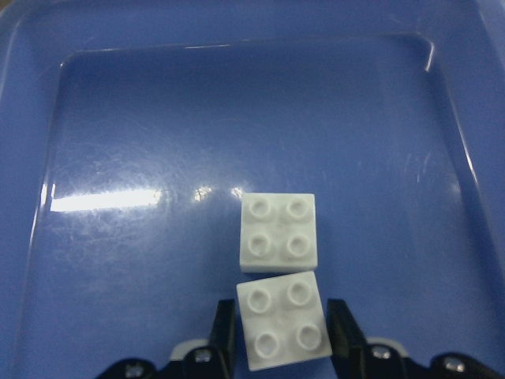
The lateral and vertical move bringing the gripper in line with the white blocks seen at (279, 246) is 2 mm left and 36 mm up.
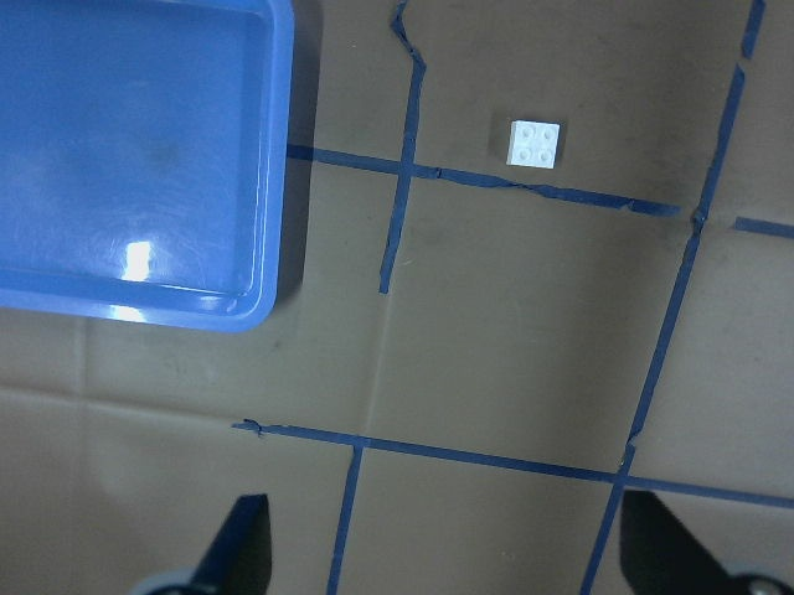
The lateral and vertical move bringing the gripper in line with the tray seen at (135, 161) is 218 mm left and 137 mm up.
